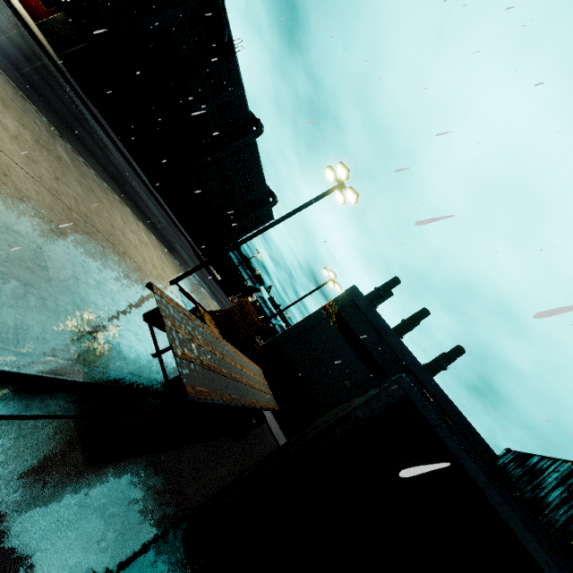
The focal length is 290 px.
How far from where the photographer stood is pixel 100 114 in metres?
27.6

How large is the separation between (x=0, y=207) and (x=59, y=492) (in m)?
4.58

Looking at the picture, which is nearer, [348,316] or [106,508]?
[106,508]

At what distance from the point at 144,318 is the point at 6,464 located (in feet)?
7.88

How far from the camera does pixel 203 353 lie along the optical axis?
19.4ft

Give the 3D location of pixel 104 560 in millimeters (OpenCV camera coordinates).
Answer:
(-2108, 3164, 3314)

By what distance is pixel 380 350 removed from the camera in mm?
21953

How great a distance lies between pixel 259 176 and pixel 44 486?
45.9m

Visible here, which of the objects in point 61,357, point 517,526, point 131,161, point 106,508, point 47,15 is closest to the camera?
point 517,526

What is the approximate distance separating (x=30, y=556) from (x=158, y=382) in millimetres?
3843

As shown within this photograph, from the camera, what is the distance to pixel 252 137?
36.4 meters

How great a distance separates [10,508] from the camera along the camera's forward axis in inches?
108

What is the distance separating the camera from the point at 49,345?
406 cm

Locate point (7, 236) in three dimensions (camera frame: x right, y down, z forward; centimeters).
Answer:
(-444, -79, 456)

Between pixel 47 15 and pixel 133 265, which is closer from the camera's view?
pixel 133 265

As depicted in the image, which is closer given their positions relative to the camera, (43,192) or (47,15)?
(43,192)

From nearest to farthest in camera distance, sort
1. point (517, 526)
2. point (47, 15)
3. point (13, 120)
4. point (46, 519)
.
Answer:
point (517, 526) < point (46, 519) < point (13, 120) < point (47, 15)

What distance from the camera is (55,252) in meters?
5.65

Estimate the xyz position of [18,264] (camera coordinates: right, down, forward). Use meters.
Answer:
(-4.13, -0.34, 4.42)

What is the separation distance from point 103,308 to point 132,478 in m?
3.38

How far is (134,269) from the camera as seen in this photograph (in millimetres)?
9672

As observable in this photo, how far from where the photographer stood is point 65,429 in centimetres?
385

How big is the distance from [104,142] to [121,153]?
19.6 ft
